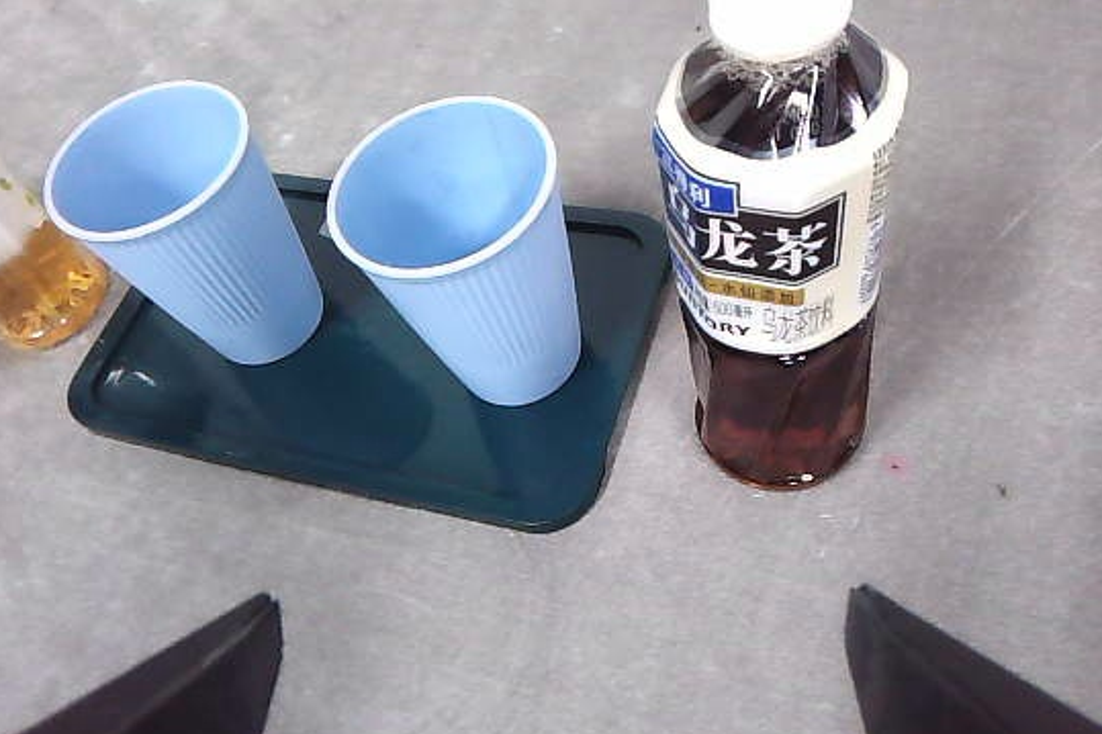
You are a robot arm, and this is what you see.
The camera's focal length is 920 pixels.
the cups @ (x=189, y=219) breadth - 7.5 cm.
